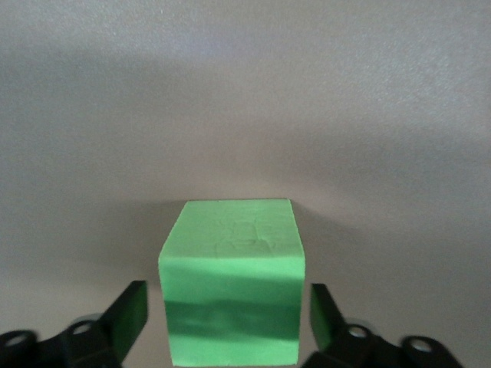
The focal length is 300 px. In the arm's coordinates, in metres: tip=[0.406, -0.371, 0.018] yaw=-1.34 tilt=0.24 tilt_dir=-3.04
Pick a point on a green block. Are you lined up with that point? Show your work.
Green block: pixel (232, 258)
Going straight down, the gripper lands at: (229, 299)
Gap right in the picture ≈ 0.006 m
Gap up in the picture ≈ 0.047 m
Picture right, in the arm's axes = (cos(yaw), sin(yaw)) = (cos(-1.34), sin(-1.34)) = (0.229, -0.973)
Picture up, in the arm's axes = (-sin(yaw), cos(yaw)) = (0.973, 0.229)
Move = gap right · picture right + gap up · picture up = 0.006 · (0.229, -0.973) + 0.047 · (0.973, 0.229) = (0.047, 0.005) m
Target = tip + move = (0.406, -0.371) + (0.047, 0.005) = (0.453, -0.366) m
Length of the move = √(0.047² + 0.005²) = 0.047 m
Lined up (within 0.02 m)? 0.047 ≥ 0.02, so no
